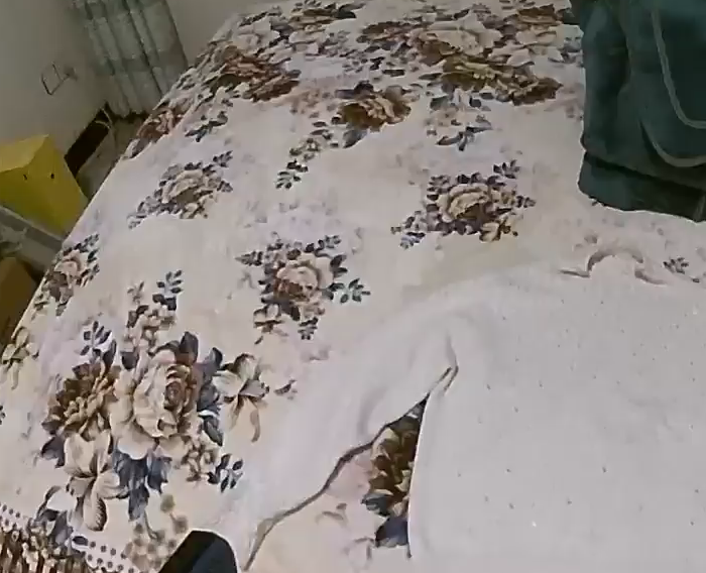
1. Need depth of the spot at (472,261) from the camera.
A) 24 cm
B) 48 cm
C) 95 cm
C) 95 cm
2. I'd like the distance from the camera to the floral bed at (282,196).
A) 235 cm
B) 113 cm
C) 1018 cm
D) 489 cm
B) 113 cm
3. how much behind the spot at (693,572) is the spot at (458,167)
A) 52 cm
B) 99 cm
A) 52 cm
